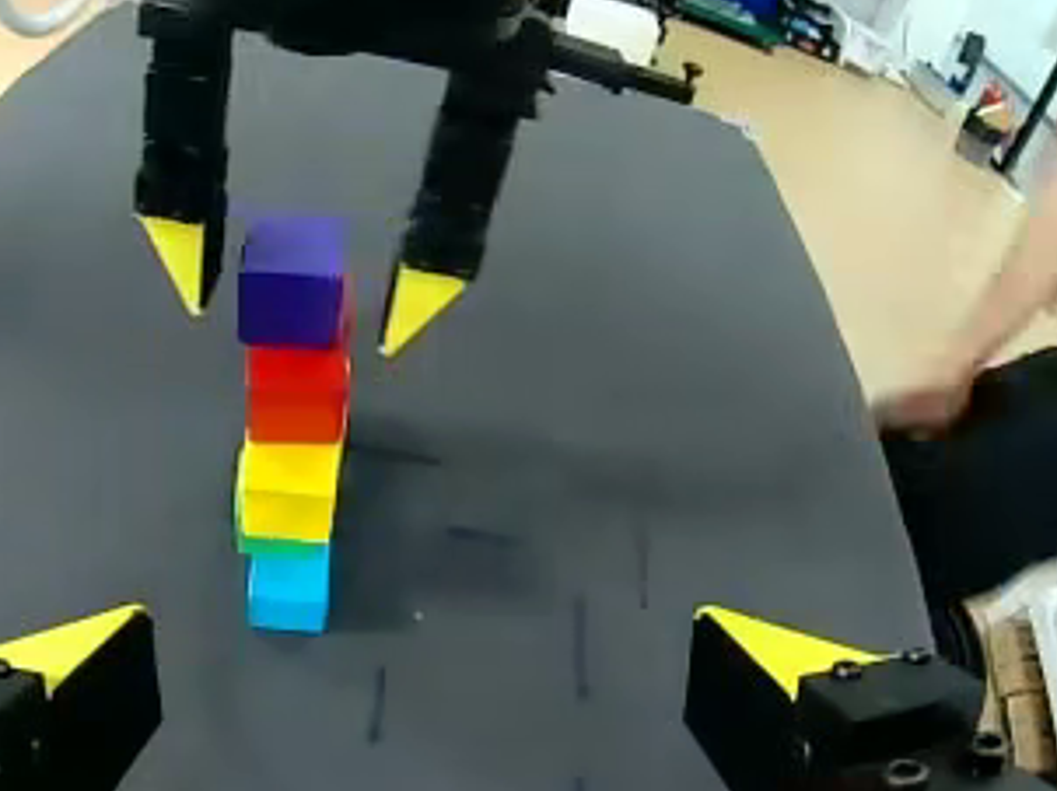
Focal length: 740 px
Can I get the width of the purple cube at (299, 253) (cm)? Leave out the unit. 3.0
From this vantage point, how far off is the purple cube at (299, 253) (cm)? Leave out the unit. 21.1
